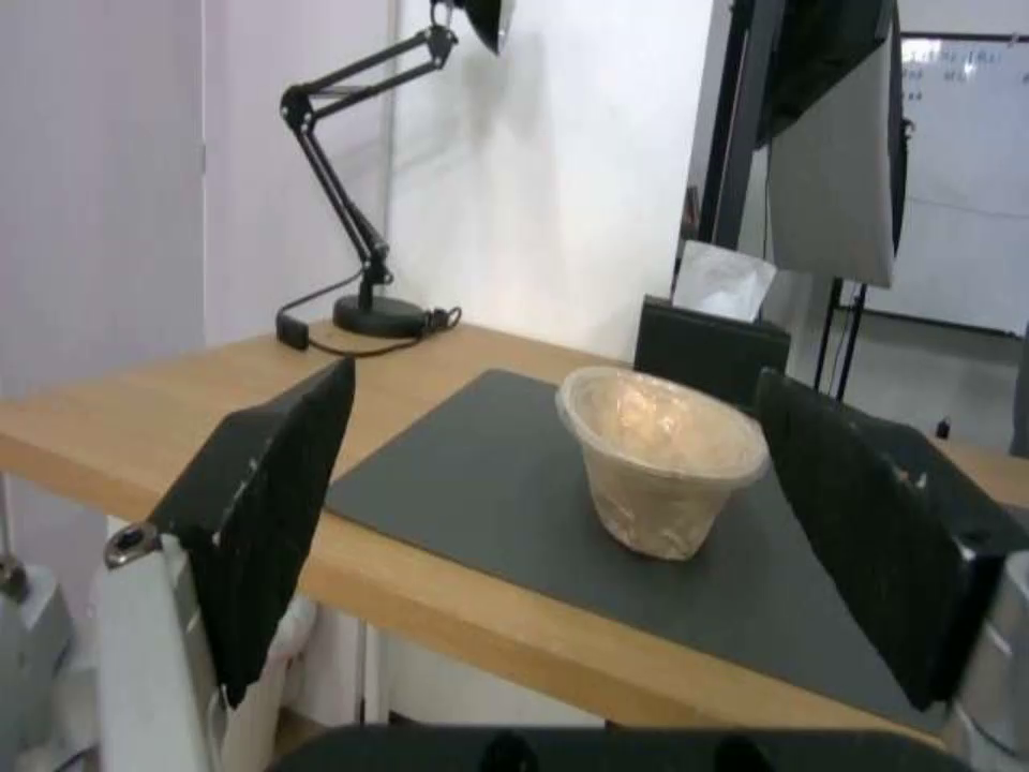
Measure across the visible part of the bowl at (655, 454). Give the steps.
True size ≈ 13.4 cm
Opposite edges: (566, 379), (720, 509)
Size in pixels = √((720 − 566)² + (509 − 379)²) = 202 px
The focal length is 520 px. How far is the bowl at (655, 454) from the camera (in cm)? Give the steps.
Depth = focal length × true size / size in pixels = 520 × 13.4 / 202 = 34.5 cm
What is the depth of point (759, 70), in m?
0.844
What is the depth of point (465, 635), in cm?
29.0
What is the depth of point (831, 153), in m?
1.695
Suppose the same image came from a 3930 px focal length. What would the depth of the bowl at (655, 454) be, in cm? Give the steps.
Depth = focal length × true size / size in pixels = 3930 × 13.4 / 202 = 260.7 cm
